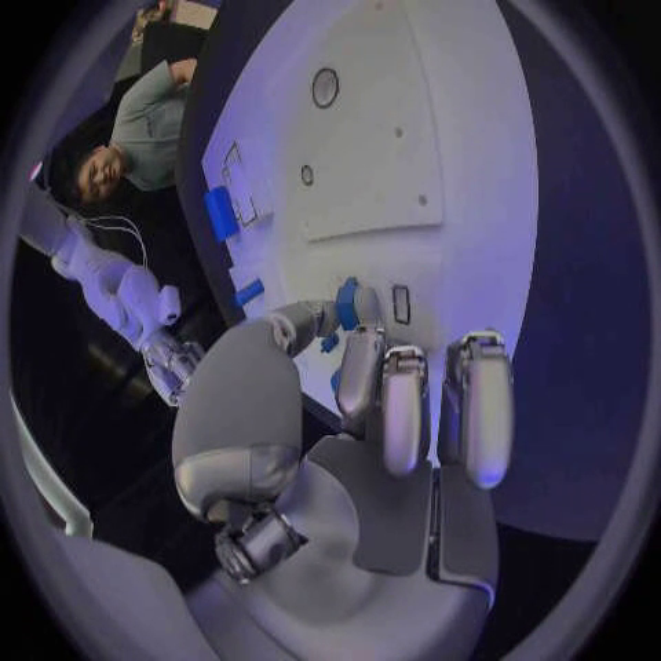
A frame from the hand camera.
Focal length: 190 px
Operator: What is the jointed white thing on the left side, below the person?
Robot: A robotic arm
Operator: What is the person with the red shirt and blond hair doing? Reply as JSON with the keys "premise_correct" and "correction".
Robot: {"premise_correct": false, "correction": "The person in view has dark hair and a light greyish-green shirt, not blond hair and a red shirt."}
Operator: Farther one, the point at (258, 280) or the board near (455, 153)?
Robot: The point at (258, 280)
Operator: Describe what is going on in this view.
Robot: A grey and silver robotic hand reaches over a white surface, with a small blue piece held at its fingertips. More blue pieces and some black outlined shapes are on the surface. A white robotic arm and a person in a light shirt are visible off to the left.
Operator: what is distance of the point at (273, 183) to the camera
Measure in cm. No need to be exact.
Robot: Approx. 15 centimetres
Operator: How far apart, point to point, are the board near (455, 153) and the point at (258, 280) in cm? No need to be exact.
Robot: Approx. 23 centimetres
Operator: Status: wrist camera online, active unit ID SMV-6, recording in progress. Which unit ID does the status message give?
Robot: SMV-6
